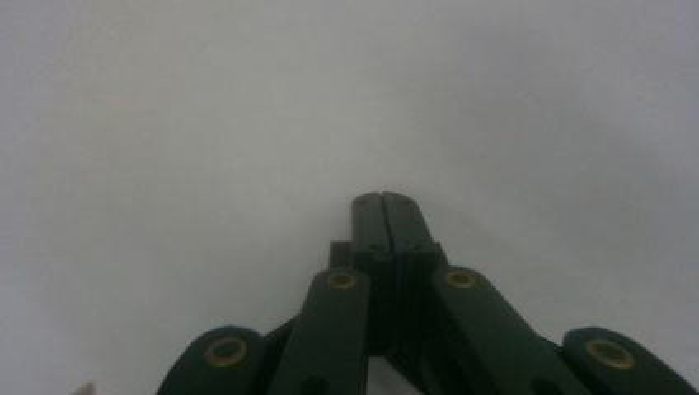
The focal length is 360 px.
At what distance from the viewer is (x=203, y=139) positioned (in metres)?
0.122

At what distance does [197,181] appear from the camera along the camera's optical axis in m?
0.119

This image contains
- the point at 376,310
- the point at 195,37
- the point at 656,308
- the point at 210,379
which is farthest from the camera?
the point at 195,37

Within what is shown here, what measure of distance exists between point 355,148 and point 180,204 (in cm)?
6.1

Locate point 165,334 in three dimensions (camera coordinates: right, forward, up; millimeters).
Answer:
(-57, 111, -43)

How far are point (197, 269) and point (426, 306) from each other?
0.076 metres

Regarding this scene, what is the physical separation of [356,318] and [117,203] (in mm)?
99

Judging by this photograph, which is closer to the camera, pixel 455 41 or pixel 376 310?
pixel 376 310

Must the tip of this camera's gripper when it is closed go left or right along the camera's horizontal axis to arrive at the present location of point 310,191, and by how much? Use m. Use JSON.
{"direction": "left", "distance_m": 0.021}

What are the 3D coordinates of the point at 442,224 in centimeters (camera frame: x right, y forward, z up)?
(3.0, 11.5, -0.9)

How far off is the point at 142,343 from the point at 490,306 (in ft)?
0.341

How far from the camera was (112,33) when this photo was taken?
13.0 cm

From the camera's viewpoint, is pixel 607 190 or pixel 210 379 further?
pixel 607 190

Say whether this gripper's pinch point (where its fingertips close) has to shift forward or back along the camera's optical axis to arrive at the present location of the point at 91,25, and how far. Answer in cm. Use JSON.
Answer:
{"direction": "forward", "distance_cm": 1.8}

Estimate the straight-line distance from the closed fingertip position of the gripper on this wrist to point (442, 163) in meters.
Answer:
0.029

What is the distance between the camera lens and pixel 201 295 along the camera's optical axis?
4.44 inches

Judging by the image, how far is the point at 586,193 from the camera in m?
0.115

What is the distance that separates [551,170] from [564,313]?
0.045 meters

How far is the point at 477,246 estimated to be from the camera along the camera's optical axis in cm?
11.3

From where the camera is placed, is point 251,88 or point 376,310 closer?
point 376,310

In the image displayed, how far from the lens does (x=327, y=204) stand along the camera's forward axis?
11.7 cm

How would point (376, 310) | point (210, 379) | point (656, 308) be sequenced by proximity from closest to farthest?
point (210, 379) → point (376, 310) → point (656, 308)

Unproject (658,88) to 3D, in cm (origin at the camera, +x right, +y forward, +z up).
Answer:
(10.5, 12.1, 3.7)

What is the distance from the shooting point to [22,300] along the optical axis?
0.114m

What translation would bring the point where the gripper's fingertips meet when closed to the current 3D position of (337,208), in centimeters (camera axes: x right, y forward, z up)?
(-1.3, 0.4, 0.3)

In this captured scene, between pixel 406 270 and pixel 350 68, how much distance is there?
0.260 ft

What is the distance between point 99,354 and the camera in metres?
0.110
